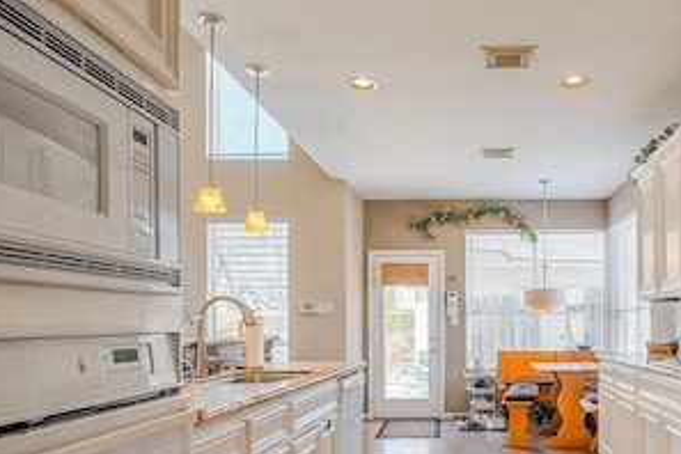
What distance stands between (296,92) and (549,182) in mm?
3393

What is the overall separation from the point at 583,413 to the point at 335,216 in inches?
124

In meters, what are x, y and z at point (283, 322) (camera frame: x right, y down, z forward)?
(-0.53, 1.01, 6.75)

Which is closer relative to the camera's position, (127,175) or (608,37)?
(127,175)

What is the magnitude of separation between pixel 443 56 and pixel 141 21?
88.9 inches

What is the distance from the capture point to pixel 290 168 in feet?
22.6

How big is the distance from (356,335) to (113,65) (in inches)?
238

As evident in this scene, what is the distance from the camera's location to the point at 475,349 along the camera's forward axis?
722 centimetres

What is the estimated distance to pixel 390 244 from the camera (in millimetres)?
7518

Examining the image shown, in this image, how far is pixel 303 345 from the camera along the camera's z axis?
6.62 meters

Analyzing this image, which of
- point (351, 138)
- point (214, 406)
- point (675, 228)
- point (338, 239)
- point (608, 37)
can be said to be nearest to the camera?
point (214, 406)

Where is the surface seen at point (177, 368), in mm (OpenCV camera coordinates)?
(-323, 299, 1394)

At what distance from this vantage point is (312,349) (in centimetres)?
659

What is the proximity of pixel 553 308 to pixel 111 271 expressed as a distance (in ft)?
19.1

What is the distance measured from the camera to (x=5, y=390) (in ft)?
2.96

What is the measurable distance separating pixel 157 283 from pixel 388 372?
248 inches

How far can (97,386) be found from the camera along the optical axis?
1.09 m

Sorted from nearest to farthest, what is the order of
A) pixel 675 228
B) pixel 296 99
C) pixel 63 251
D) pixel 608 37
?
pixel 63 251
pixel 608 37
pixel 675 228
pixel 296 99

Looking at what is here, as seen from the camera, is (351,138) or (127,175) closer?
(127,175)

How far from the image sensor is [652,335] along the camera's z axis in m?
5.01

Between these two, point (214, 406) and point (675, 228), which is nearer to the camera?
point (214, 406)

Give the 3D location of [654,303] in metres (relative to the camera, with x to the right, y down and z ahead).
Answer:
(2.69, 0.65, 4.96)

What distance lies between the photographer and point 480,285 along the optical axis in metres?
7.29
